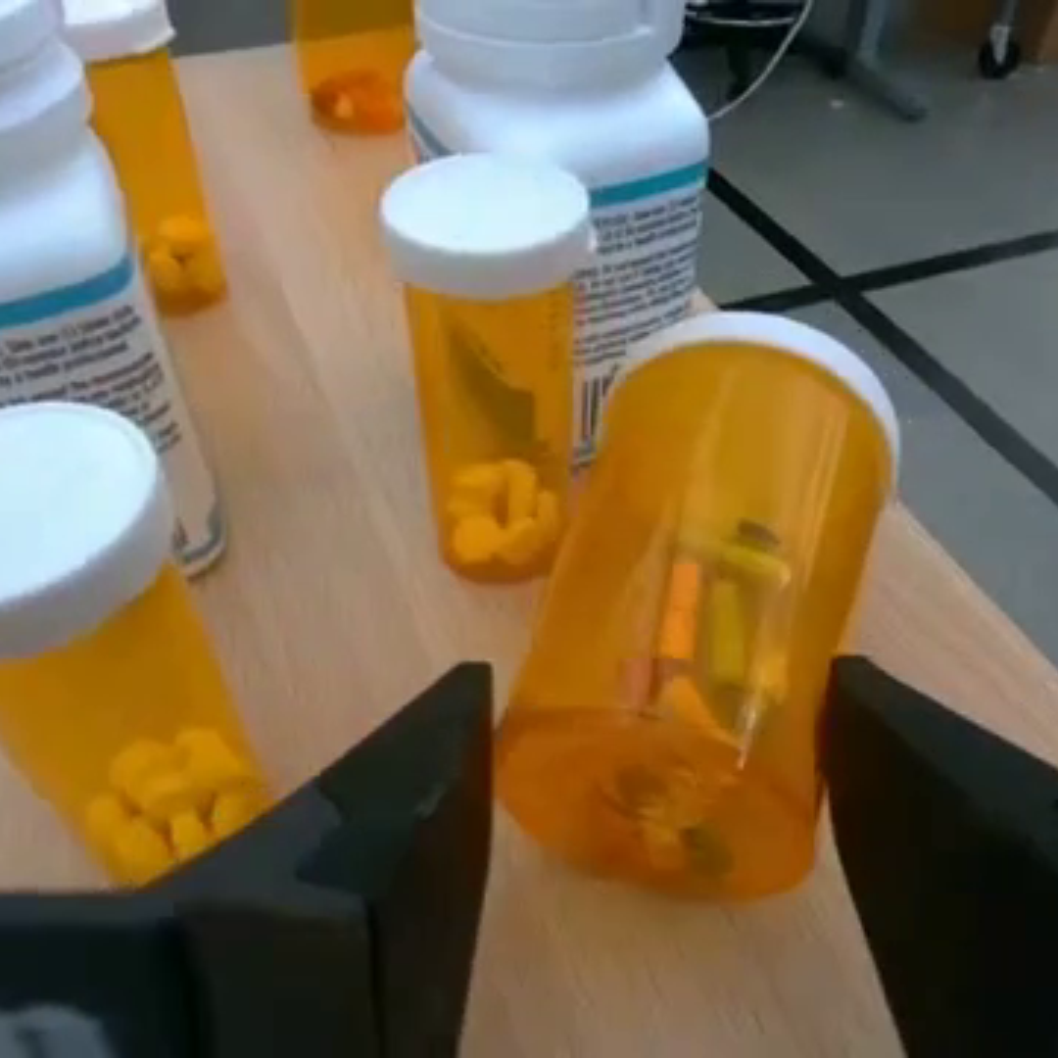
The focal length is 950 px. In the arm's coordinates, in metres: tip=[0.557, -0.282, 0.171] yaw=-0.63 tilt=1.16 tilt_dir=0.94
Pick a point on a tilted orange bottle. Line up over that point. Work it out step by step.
Tilted orange bottle: at (700, 601)
Where the gripper would land: (652, 693)
Offset right in the picture ≈ 0.003 m
Offset up in the picture ≈ -0.001 m
Picture right, in the arm's axes = (cos(yaw), sin(yaw)) = (cos(-0.63), sin(-0.63)) = (0.808, -0.589)
Picture up, in the arm's axes = (-sin(yaw), cos(yaw)) = (0.589, 0.808)
Move = offset right · picture right + offset up · picture up = 0.003 · (0.808, -0.589) + (-0.001) · (0.589, 0.808) = (0.002, -0.003) m
New position = tip + move = (0.557, -0.282) + (0.002, -0.003) = (0.559, -0.285) m
Length of the move = √(0.002² + (-0.003)²) = 0.004 m
Lined up already (within 0.02 m)? 0.004 < 0.02, so yes
